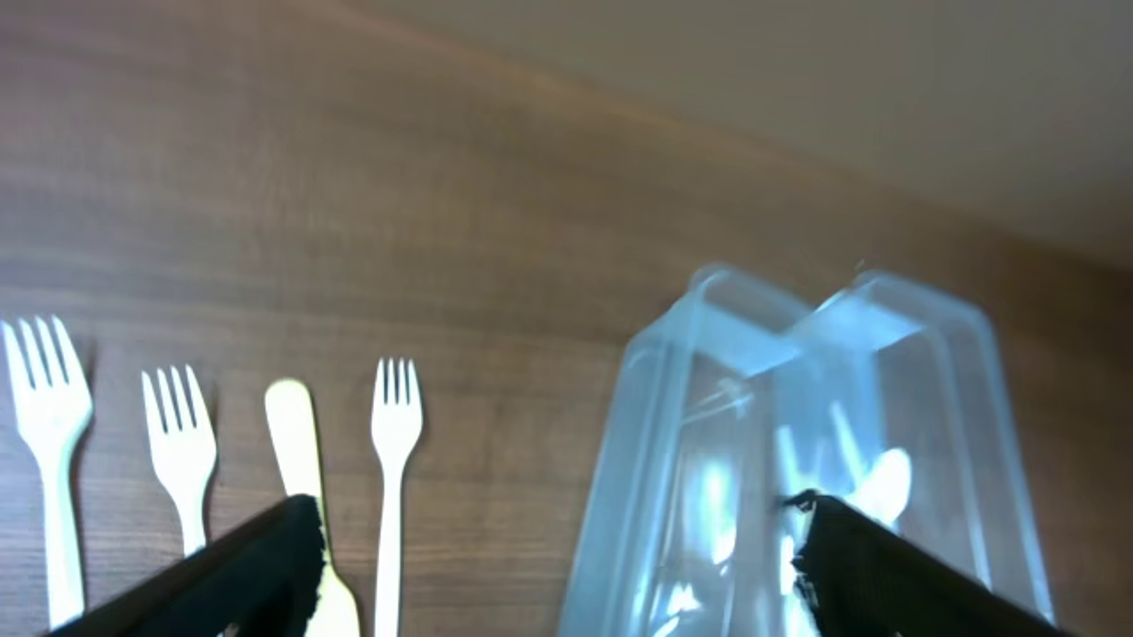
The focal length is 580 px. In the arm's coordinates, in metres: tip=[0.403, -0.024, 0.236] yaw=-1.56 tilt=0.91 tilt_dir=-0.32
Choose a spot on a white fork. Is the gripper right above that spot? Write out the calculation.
White fork: pixel (48, 390)
Where the gripper would land: (388, 544)
Error right in the image: about -0.167 m
Error up in the image: about 0.067 m
Image right, in the arm's axes = (cos(yaw), sin(yaw)) = (cos(-1.56), sin(-1.56)) = (0.011, -1.000)
Image up, in the arm's axes = (-sin(yaw), cos(yaw)) = (1.000, 0.011)
Move = error right * image right + error up * image up = -0.167 * (0.011, -1.000) + 0.067 * (1.000, 0.011) = (0.065, 0.168) m
Goal = tip + move = (0.403, -0.024) + (0.065, 0.168) = (0.468, 0.144) m
Length of the move = sqrt(0.065^2 + 0.168^2) = 0.180 m
Lined up (within 0.02 m)? 0.180 >= 0.02, so no
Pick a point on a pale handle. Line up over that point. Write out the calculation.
Pale handle: pixel (64, 568)
Where the gripper would land: (388, 544)
Error right in the image: about -0.139 m
Error up in the image: about -0.011 m
Image right, in the arm's axes = (cos(yaw), sin(yaw)) = (cos(-1.56), sin(-1.56)) = (0.011, -1.000)
Image up, in the arm's axes = (-sin(yaw), cos(yaw)) = (1.000, 0.011)
Move = error right * image right + error up * image up = -0.139 * (0.011, -1.000) + (-0.011) * (1.000, 0.011) = (-0.013, 0.139) m
Goal = tip + move = (0.403, -0.024) + (-0.013, 0.139) = (0.390, 0.115) m
Length of the move = sqrt((-0.013)^2 + 0.139^2) = 0.140 m
Lined up already (within 0.02 m)? 0.140 >= 0.02, so no
